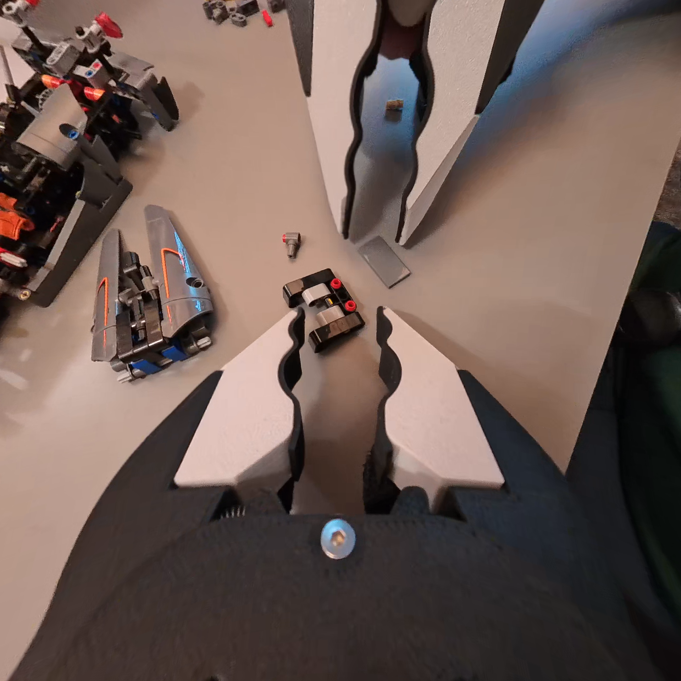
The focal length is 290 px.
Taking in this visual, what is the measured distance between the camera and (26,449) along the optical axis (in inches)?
6.29

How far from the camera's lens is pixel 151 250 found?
17.4 centimetres

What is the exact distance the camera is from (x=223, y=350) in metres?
0.167

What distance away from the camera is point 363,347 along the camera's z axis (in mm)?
160

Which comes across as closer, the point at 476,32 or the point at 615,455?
the point at 476,32

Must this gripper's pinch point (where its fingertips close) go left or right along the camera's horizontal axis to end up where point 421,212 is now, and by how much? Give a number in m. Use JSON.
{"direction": "right", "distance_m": 0.042}

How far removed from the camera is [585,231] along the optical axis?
16.7 centimetres

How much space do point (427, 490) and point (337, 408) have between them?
91 mm

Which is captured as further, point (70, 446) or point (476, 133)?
point (476, 133)

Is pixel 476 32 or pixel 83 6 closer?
pixel 476 32

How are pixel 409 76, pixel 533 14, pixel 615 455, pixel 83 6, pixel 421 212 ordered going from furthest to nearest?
pixel 83 6 > pixel 409 76 > pixel 615 455 > pixel 421 212 > pixel 533 14

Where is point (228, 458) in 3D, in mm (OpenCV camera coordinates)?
(-26, 27, 66)

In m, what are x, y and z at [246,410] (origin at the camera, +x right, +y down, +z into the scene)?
(-0.026, 0.019, 0.079)

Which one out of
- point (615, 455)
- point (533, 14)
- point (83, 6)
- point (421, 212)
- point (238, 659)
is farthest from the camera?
point (83, 6)

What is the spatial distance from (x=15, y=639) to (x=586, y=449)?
12.73 inches

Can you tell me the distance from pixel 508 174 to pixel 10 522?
1.136ft

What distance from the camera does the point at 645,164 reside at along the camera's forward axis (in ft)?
0.576

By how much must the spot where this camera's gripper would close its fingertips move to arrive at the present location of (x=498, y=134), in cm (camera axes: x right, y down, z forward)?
(10.6, -12.2, 3.9)

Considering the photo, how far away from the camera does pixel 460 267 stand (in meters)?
0.168

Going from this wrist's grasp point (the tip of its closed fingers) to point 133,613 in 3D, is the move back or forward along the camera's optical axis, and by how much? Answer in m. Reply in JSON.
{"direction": "back", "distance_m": 0.110}

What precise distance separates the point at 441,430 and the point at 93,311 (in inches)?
7.91

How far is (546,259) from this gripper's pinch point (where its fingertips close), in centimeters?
12.3

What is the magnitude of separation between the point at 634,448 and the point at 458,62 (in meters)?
0.215

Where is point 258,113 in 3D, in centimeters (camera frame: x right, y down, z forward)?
(-6.2, -17.1, 21.5)

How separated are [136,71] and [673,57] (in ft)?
1.199

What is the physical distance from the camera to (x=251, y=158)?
204 millimetres

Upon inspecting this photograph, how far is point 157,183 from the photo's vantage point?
0.672ft
